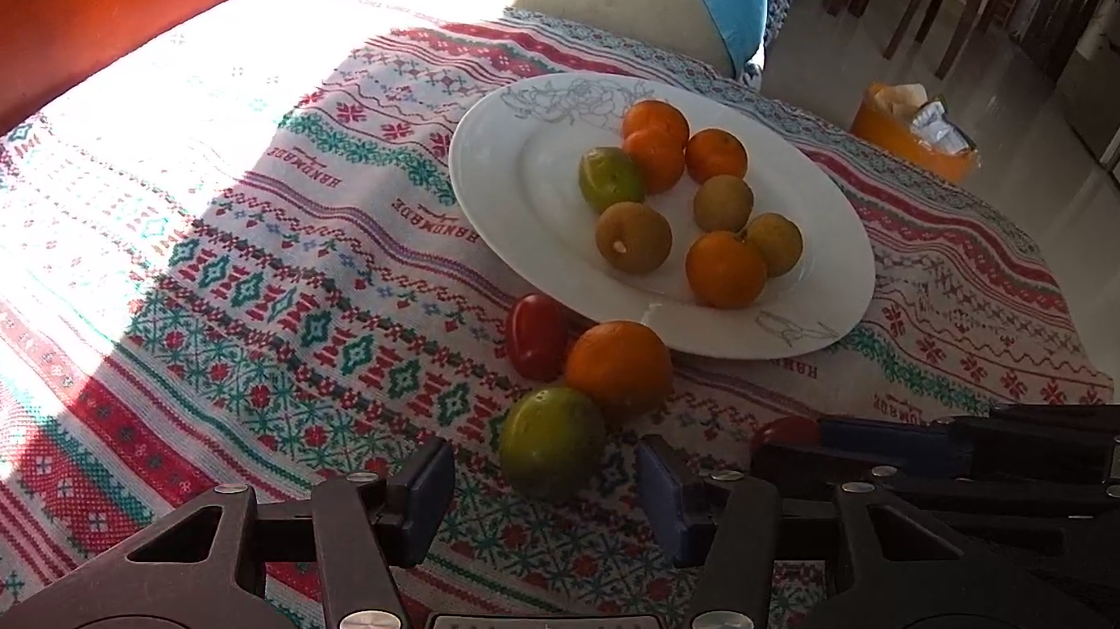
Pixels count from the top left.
What's the actual width across the green fruit at (553, 431) in centimetres? Number only.
Answer: 2.8
What's the as-the-crow-flies distance from the orange bin at (871, 126) to the patterned cloth at (217, 267) in centimetres? Number only.
Answer: 78.4
The green fruit at (553, 431) — depth in centimetres? Number only.
Answer: 15.8
Which sits closer to the camera, the patterned cloth at (217, 267) or the orange bin at (871, 126), in this frame?
Answer: patterned cloth
